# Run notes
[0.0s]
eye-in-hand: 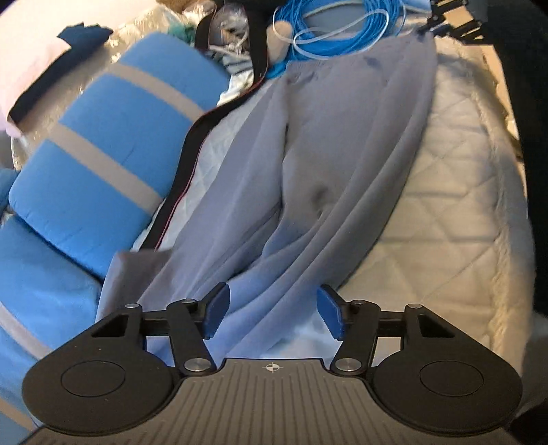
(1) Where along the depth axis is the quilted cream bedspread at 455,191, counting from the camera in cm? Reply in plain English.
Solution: Roughly 16.2 centimeters.
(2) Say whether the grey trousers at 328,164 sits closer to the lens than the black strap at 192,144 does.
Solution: yes
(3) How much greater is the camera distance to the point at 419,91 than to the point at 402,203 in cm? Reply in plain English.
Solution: Looks like 3.9 centimeters.
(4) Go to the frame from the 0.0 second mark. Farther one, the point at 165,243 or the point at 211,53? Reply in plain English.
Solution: It would be the point at 211,53.
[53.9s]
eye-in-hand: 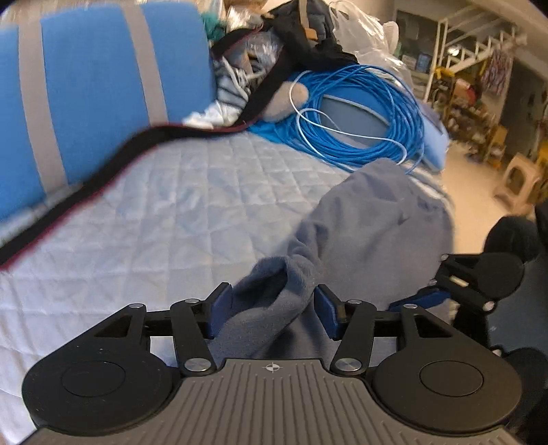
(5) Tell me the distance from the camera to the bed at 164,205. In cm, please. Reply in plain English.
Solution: Close to 30.3 centimeters.
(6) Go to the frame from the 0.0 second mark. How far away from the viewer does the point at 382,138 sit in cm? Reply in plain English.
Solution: It's roughly 20.1 centimeters from the lens.
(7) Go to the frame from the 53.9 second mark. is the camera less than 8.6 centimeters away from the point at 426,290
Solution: no
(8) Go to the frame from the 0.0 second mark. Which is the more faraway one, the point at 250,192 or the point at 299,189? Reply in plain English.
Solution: Probably the point at 250,192.
